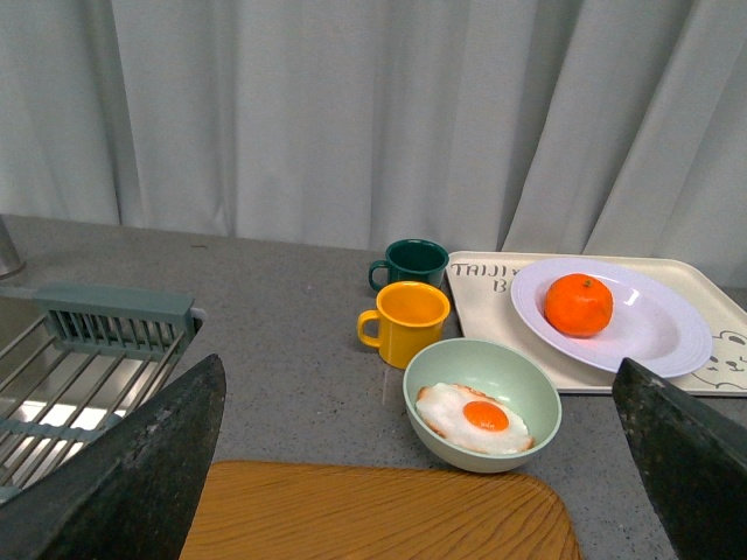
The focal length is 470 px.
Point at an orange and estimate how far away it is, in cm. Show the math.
Position in the image: (579, 303)
Opposite edges: (569, 335), (589, 275)
Size in the image = √((589 − 569)² + (335 − 275)²) = 63 px
Physical size ≈ 7.2 cm
Depth = focal length × physical size ÷ size in the image = 470 × 7.2 ÷ 63 = 53.7 cm
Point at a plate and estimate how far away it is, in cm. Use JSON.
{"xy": [655, 329], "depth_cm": 57.1}
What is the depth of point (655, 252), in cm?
67.5
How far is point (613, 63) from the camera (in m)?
0.526
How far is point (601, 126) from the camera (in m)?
0.574
